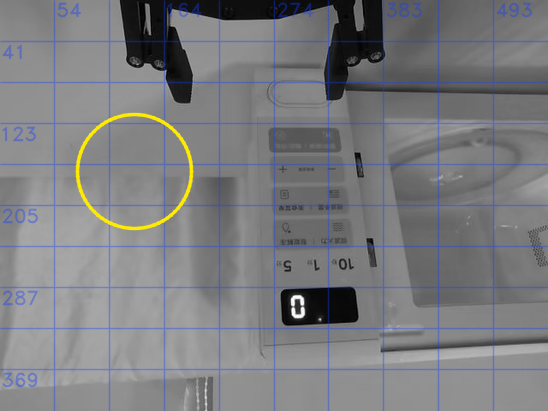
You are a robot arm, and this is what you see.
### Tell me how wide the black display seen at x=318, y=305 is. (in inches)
About 0.9 in, judging by the image.

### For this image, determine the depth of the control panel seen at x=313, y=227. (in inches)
Maybe 9.8 in.

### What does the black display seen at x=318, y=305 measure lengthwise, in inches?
It's 2.1 in long.

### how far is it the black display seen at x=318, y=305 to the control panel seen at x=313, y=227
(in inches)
Estimated: 2.2 in.

